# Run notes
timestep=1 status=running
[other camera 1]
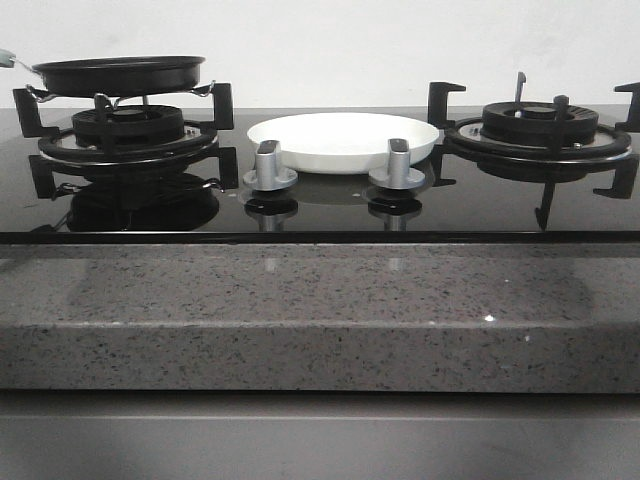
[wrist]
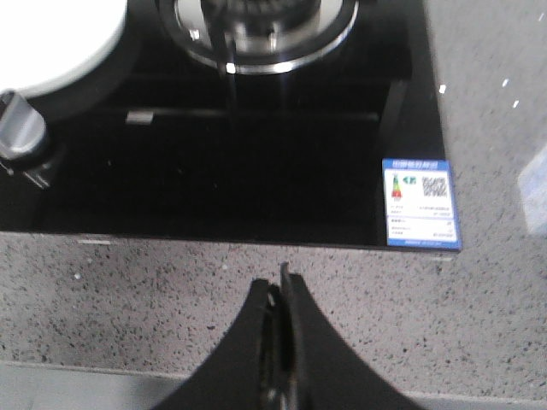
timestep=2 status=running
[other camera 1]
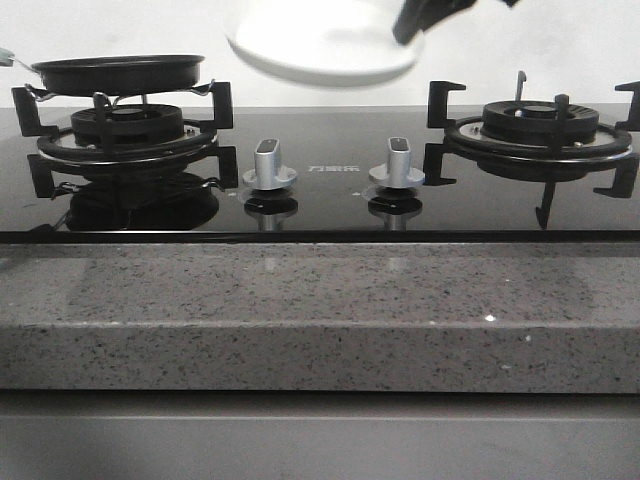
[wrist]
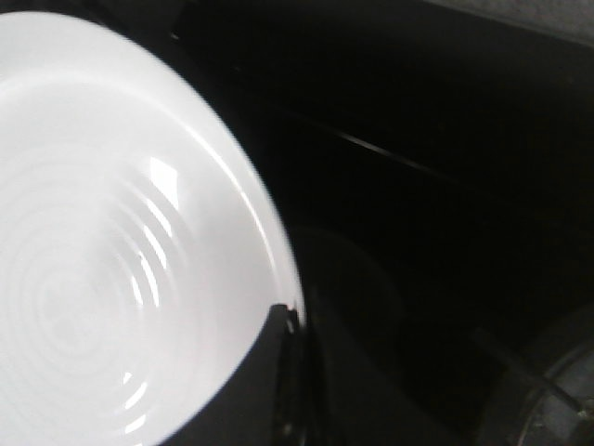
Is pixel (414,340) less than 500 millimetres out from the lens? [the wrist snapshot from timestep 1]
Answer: yes
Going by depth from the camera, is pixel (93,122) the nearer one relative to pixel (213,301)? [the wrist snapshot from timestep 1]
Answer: no
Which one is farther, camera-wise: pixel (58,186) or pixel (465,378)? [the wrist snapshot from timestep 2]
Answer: pixel (465,378)
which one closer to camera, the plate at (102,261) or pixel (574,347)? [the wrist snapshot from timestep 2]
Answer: the plate at (102,261)
